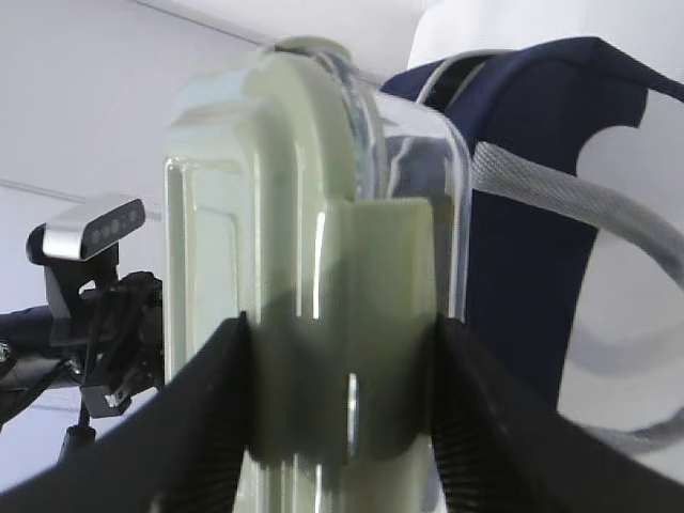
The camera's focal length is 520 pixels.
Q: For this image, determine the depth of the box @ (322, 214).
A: It's roughly 93 mm from the lens.
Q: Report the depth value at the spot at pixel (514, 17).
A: It's about 591 mm away.
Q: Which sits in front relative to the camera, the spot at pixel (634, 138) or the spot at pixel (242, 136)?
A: The spot at pixel (242, 136), it seems.
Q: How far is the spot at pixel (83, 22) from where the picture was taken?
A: 832 mm from the camera.
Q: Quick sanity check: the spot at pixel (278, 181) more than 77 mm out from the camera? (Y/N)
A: Y
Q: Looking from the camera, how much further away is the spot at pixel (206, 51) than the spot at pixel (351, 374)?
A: 796 mm.
